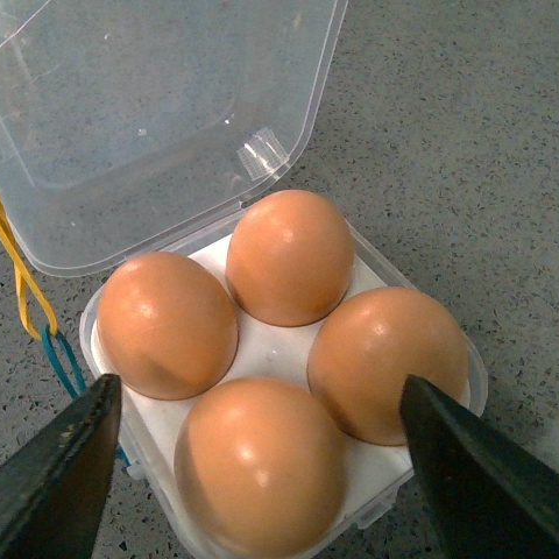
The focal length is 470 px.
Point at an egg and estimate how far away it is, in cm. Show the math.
Location: (291, 250)
Endpoints: (289, 190), (289, 325)
Apparent size = 325 - 190 = 135 px
Physical size ≈ 4.2 cm
Distance = focal length · physical size / apparent size = 470 · 4.2 / 135 = 14.6 cm
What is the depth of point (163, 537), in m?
0.14
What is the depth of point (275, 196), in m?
0.14
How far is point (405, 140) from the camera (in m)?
0.24
